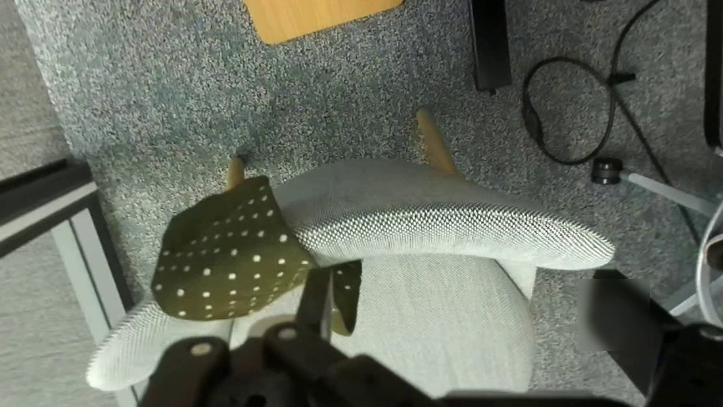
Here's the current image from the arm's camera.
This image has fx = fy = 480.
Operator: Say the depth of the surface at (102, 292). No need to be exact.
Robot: 1.14 metres
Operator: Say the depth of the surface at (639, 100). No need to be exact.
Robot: 1.11 metres
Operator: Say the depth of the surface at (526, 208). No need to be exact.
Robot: 0.30 metres
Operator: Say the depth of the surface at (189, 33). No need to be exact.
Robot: 1.03 metres
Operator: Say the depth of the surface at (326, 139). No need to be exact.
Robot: 1.10 metres
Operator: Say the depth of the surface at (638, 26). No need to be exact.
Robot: 1.07 metres
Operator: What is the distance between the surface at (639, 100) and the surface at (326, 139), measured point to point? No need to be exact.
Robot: 0.73 metres
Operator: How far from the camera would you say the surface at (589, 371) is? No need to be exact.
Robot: 1.29 metres
